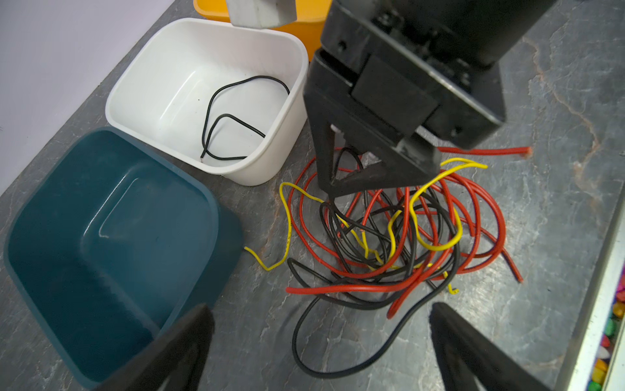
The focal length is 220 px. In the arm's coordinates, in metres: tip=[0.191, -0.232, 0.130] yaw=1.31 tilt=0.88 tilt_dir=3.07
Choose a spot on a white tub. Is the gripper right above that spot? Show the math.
White tub: pixel (200, 54)
Going straight down, the gripper lands at: (343, 304)
Gap right in the picture ≈ -0.192 m
Gap up in the picture ≈ 0.312 m
Picture right, in the arm's axes = (cos(yaw), sin(yaw)) = (cos(1.31), sin(1.31)) = (0.258, 0.966)
Picture up, in the arm's axes = (-sin(yaw), cos(yaw)) = (-0.966, 0.258)
Move = gap right · picture right + gap up · picture up = -0.192 · (0.258, 0.966) + 0.312 · (-0.966, 0.258) = (-0.351, -0.105) m
Goal = tip + move = (0.191, -0.232) + (-0.351, -0.105) = (-0.160, -0.337) m
Length of the move = √((-0.351)² + (-0.105)²) = 0.366 m
Lined up (within 0.02 m)? 0.366 ≥ 0.02, so no
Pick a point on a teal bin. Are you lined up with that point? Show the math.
Teal bin: pixel (124, 246)
Going straight down, the gripper lands at: (343, 304)
Gap right in the picture ≈ -0.268 m
Gap up in the picture ≈ 0.059 m
Picture right, in the arm's axes = (cos(yaw), sin(yaw)) = (cos(1.31), sin(1.31)) = (0.258, 0.966)
Picture up, in the arm's axes = (-sin(yaw), cos(yaw)) = (-0.966, 0.258)
Move = gap right · picture right + gap up · picture up = -0.268 · (0.258, 0.966) + 0.059 · (-0.966, 0.258) = (-0.126, -0.244) m
Goal = tip + move = (0.191, -0.232) + (-0.126, -0.244) = (0.065, -0.476) m
Length of the move = √((-0.126)² + (-0.244)²) = 0.275 m
Lined up (within 0.02 m)? 0.275 ≥ 0.02, so no
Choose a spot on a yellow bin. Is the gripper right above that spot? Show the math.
Yellow bin: pixel (307, 29)
Going straight down, the gripper lands at: (343, 304)
Gap right in the picture ≈ -0.020 m
Gap up in the picture ≈ 0.263 m
Picture right, in the arm's axes = (cos(yaw), sin(yaw)) = (cos(1.31), sin(1.31)) = (0.258, 0.966)
Picture up, in the arm's axes = (-sin(yaw), cos(yaw)) = (-0.966, 0.258)
Move = gap right · picture right + gap up · picture up = -0.020 · (0.258, 0.966) + 0.263 · (-0.966, 0.258) = (-0.259, 0.049) m
Goal = tip + move = (0.191, -0.232) + (-0.259, 0.049) = (-0.068, -0.183) m
Length of the move = √((-0.259)² + 0.049²) = 0.264 m
Lined up (within 0.02 m)? 0.264 ≥ 0.02, so no
